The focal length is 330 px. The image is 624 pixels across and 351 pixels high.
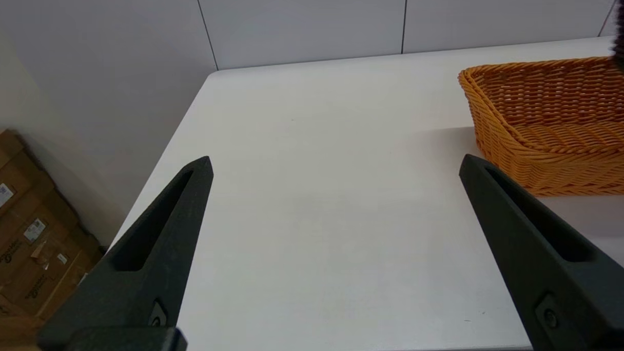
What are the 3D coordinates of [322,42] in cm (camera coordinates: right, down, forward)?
(2.2, -27.1, 67.4)

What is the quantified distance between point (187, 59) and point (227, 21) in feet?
0.403

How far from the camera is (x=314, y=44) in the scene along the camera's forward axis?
0.679 metres

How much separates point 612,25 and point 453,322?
743mm

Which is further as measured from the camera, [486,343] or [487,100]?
[487,100]

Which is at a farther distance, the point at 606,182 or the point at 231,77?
the point at 231,77

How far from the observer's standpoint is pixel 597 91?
1.416 ft

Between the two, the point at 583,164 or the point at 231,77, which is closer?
the point at 583,164

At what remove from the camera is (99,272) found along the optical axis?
7.2 centimetres

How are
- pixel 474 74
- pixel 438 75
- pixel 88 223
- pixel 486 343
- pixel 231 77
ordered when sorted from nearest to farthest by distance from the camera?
1. pixel 486 343
2. pixel 474 74
3. pixel 438 75
4. pixel 231 77
5. pixel 88 223

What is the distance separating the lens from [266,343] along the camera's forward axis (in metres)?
0.272

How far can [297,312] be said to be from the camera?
29.0 cm

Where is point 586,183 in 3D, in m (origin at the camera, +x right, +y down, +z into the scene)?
(0.285, 0.009, 0.335)

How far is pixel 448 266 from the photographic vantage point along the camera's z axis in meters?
0.309

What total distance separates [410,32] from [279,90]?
0.958ft

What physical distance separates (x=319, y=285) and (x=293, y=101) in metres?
0.359

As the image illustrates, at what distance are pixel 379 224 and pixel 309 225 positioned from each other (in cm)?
7.7

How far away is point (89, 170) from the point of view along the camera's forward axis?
91.1cm

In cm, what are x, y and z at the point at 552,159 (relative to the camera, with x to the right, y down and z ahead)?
(21.8, -1.5, 29.4)

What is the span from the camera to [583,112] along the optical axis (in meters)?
0.445

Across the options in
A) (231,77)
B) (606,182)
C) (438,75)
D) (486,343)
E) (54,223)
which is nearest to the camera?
(486,343)

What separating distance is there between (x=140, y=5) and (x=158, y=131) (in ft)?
0.949

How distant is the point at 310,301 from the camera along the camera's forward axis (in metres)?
0.295
